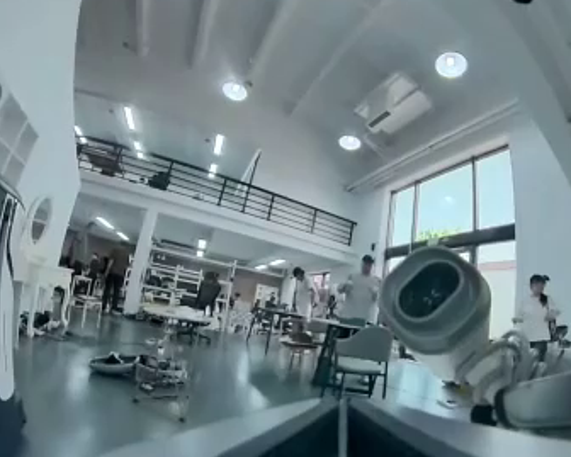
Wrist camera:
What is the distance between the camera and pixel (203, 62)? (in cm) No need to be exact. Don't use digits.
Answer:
Five hundred seventy-six centimetres.
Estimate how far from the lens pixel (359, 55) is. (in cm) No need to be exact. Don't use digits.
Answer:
Four hundred forty-nine centimetres.
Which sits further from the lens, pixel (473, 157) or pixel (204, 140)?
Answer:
Pixel (204, 140).
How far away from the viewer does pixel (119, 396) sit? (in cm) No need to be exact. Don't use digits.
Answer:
One hundred forty-five centimetres.
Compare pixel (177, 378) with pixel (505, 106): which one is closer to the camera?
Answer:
Pixel (177, 378).
